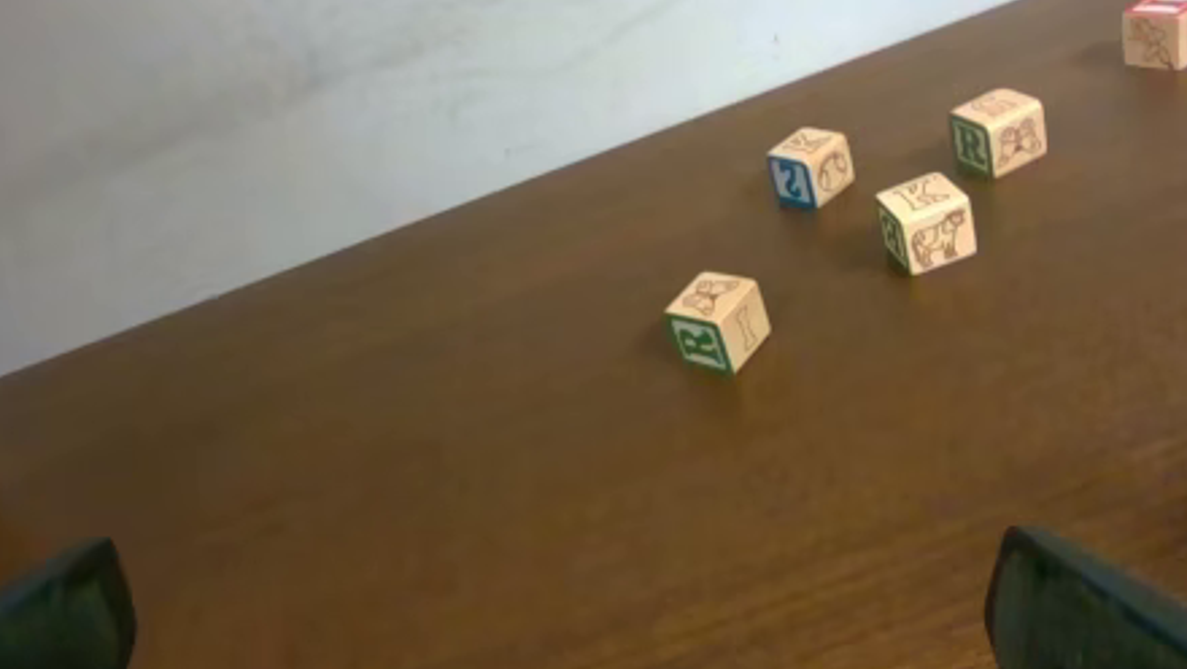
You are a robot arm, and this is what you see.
Question: If the brown line drawing near [937, 238] were pushed to the left in the image, would it end up nearer the photo's centre?
Answer: yes

Question: To keep a tool well away from the brown line drawing near [937, 238], on which side of the pale tan block near [716, 316] should it wait, right or left in the image?
Answer: left

